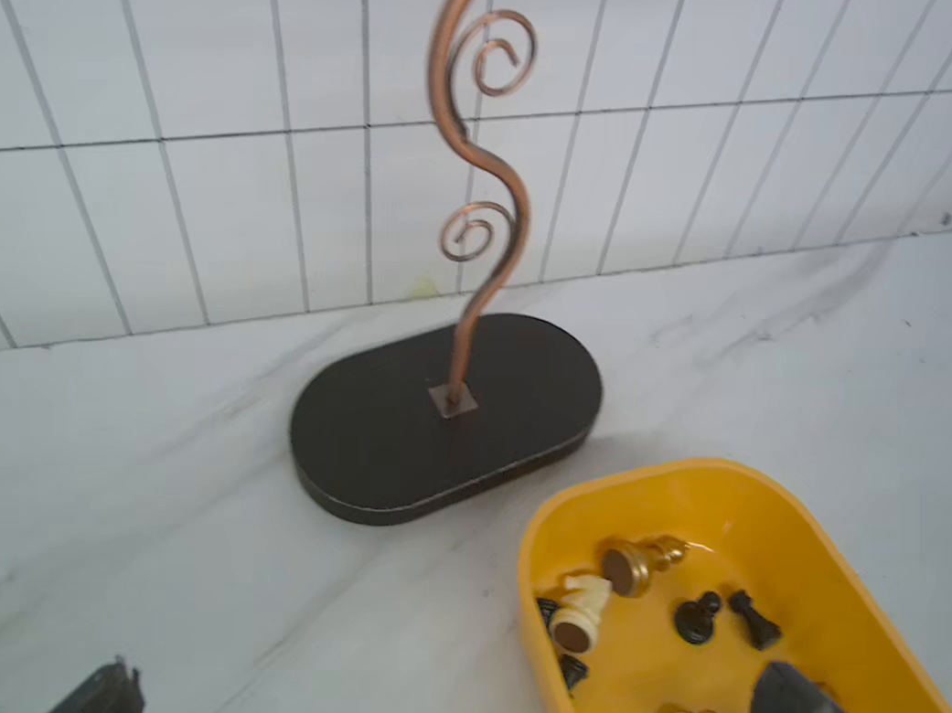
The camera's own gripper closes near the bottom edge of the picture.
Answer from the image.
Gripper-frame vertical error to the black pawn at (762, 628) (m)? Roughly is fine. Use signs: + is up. -0.18
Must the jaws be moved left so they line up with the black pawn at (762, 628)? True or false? false
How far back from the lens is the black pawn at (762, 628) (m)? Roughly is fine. 0.32
